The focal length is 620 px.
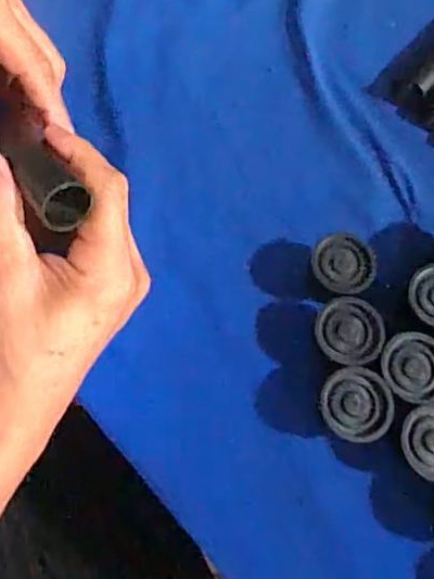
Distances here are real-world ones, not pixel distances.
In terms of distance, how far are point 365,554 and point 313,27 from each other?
0.323m

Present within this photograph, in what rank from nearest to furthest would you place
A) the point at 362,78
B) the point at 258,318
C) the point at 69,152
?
1. the point at 69,152
2. the point at 258,318
3. the point at 362,78

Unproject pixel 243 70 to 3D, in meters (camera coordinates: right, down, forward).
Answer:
(0.018, -0.151, 0.409)

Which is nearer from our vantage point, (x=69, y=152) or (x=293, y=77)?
(x=69, y=152)

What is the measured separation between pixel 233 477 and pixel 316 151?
0.669ft

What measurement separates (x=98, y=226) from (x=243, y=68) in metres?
0.194

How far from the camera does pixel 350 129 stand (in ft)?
1.298

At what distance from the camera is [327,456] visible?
332 mm

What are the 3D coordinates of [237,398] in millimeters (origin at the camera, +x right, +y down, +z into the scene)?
(11, 58, 343)

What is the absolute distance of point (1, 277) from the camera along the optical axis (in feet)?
0.895

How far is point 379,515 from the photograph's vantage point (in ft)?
1.063

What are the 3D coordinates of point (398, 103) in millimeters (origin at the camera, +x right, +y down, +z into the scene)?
(119, -122, 393)

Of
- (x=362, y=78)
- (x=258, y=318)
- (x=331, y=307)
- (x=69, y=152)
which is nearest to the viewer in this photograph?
(x=69, y=152)

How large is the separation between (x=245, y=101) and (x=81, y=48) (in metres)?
0.124

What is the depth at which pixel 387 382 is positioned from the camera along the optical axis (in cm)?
31.6

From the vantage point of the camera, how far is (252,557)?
31.5cm

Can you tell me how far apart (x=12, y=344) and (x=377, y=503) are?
0.196 meters

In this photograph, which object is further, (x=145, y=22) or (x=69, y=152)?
(x=145, y=22)

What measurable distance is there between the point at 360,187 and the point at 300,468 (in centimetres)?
17.2

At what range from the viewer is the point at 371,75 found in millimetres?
399

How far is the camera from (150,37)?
0.413 meters

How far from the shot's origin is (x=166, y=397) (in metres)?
0.344
